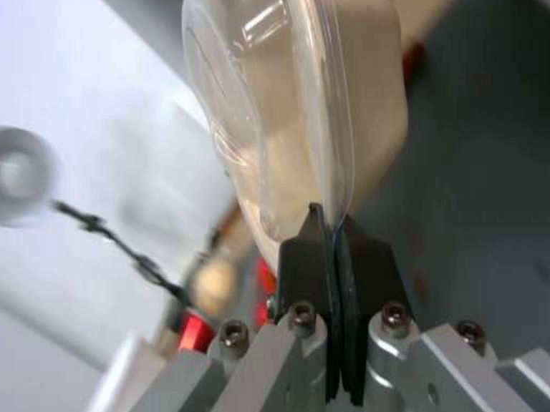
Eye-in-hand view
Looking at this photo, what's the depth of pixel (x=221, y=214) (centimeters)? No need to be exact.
88 centimeters.
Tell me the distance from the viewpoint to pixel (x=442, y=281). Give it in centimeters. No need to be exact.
27 centimeters.
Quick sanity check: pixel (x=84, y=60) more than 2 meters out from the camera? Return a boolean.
False
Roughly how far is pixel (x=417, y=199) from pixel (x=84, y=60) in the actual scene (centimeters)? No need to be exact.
77 centimeters.
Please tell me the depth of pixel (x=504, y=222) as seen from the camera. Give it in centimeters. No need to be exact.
24 centimeters.
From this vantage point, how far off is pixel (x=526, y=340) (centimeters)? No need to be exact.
19 centimeters.
